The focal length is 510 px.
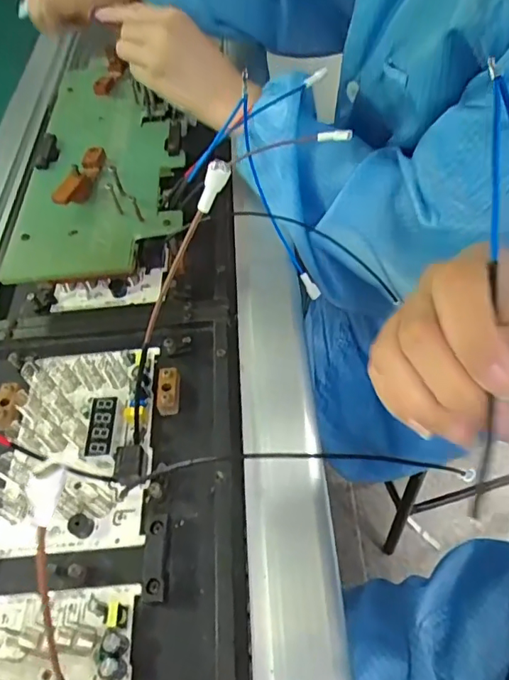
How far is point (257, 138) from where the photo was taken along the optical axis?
409 millimetres

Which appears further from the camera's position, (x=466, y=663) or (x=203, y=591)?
(x=466, y=663)

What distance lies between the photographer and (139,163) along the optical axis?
44.1cm

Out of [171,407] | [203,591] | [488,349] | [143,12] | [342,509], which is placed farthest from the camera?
[342,509]

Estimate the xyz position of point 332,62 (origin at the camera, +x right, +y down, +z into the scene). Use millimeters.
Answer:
(98, -349, 634)

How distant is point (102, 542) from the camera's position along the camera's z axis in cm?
30.5

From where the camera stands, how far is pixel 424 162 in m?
0.358

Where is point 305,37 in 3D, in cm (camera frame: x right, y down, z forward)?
(6.0, -35.7, 59.5)

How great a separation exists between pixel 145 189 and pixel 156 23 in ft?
0.443

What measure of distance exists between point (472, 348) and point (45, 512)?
26.8cm

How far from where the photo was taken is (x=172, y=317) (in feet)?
1.263

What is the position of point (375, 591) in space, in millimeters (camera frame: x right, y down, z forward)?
(103, 212, 438)

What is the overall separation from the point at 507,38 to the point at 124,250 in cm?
28.9

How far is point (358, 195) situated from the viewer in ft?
1.308

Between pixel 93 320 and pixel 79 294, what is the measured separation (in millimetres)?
30

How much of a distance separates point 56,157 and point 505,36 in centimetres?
36.5

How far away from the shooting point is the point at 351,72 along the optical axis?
1.624 ft

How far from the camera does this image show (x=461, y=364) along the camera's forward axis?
0.164 m

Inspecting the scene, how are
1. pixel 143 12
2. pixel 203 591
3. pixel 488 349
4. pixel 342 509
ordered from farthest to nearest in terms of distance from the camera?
pixel 342 509 > pixel 143 12 > pixel 203 591 > pixel 488 349

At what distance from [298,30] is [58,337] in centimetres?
45.6

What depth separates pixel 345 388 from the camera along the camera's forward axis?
638mm

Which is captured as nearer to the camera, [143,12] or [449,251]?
[449,251]
